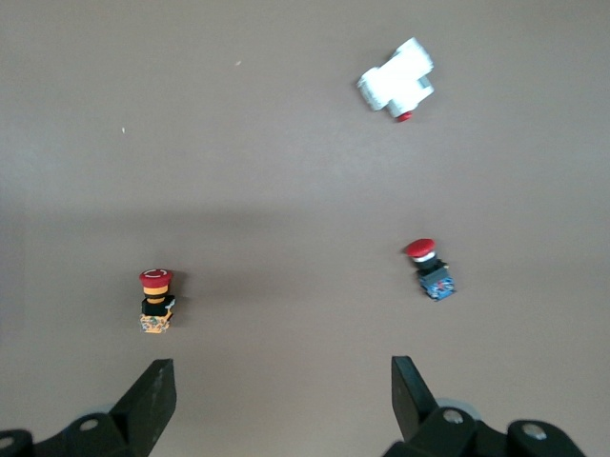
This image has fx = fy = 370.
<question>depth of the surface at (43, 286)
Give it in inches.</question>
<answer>19.0 in.</answer>
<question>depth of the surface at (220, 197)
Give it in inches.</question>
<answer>18.8 in.</answer>
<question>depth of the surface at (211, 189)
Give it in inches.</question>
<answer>18.7 in.</answer>
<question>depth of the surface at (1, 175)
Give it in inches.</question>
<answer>18.1 in.</answer>
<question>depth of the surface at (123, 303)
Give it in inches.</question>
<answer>19.3 in.</answer>
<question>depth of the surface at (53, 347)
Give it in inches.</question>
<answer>19.5 in.</answer>
